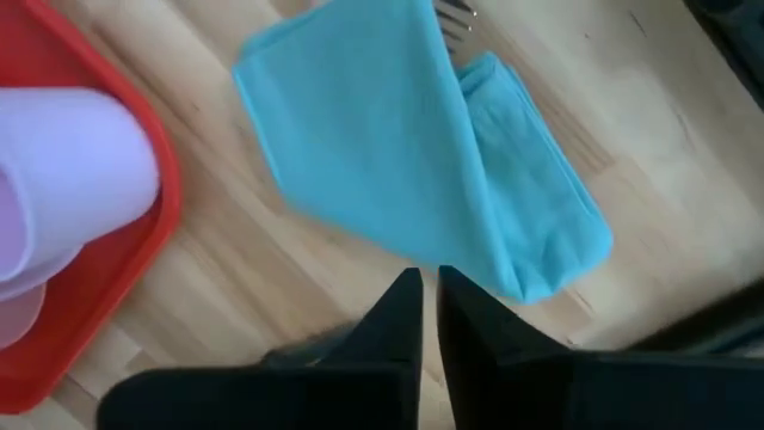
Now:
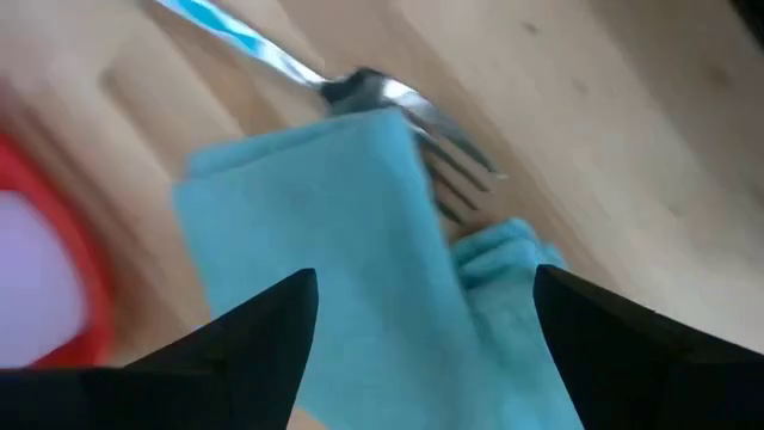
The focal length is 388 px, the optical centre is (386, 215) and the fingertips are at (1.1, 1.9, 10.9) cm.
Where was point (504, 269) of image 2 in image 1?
[481, 82]
